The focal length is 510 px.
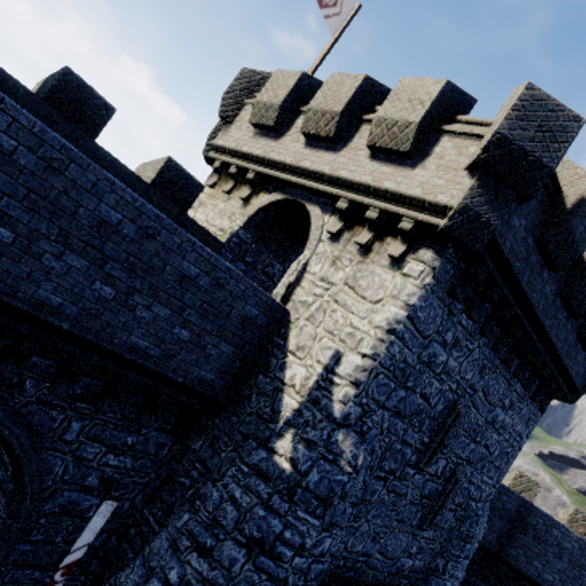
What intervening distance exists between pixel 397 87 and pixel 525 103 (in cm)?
328

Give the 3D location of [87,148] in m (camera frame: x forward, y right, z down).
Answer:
(11.64, -4.53, -3.20)

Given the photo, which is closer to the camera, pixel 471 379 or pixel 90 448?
pixel 90 448

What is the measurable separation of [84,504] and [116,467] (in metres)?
0.98

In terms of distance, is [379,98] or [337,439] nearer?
[337,439]

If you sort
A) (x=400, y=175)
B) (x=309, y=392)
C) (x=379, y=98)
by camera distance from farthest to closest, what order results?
(x=379, y=98) > (x=400, y=175) > (x=309, y=392)

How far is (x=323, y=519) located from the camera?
32.1ft

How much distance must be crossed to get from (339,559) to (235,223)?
30.2ft

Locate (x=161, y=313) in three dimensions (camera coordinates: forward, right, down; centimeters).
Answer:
(997, -252, 41)

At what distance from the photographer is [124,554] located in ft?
37.9

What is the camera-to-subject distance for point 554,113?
382 inches

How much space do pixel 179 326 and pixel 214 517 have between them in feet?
12.7

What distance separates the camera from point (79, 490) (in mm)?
10749

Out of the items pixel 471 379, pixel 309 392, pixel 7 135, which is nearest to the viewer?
pixel 7 135

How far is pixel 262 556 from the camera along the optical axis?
9509 millimetres

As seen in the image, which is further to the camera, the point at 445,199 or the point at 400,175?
the point at 400,175

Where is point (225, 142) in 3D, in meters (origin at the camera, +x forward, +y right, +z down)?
(16.66, -2.12, -4.81)

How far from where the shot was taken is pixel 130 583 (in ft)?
33.4

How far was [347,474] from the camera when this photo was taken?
9915 mm

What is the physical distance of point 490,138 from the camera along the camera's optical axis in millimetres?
9718

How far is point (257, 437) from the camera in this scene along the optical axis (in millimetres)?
10812

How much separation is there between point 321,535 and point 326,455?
1586mm

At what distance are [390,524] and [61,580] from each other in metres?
7.52
